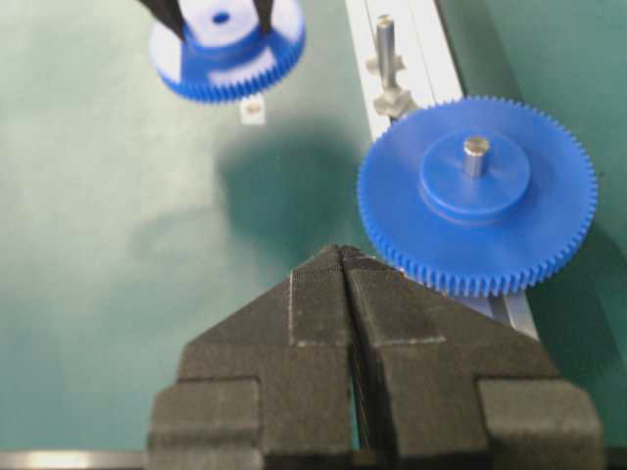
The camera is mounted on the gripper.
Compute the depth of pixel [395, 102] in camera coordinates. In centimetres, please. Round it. about 42 centimetres
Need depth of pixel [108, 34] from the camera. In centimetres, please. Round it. about 56 centimetres
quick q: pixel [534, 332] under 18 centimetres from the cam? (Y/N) N
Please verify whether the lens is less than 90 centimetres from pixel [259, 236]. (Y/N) Y
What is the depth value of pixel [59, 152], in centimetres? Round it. about 49 centimetres
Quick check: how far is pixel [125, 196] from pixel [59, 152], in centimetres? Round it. about 8 centimetres
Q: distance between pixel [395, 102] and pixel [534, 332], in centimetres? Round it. about 17 centimetres
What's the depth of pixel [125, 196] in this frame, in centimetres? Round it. about 45 centimetres
